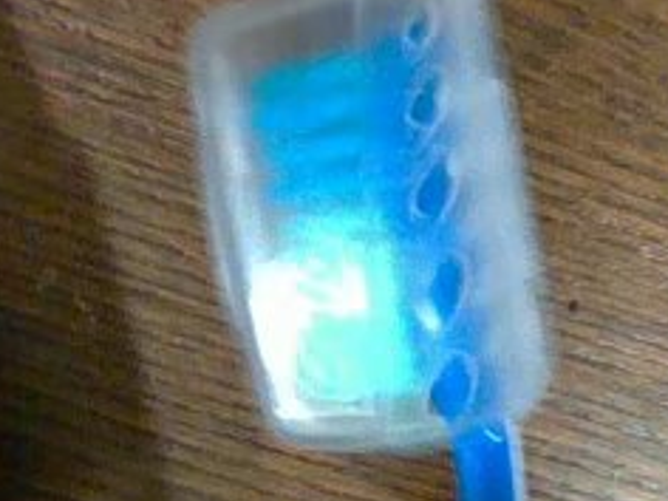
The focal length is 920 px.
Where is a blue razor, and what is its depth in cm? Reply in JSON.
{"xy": [360, 142], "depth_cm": 7.5}
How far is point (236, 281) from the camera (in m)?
0.084
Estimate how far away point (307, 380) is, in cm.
8.4
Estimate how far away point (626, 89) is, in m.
0.083
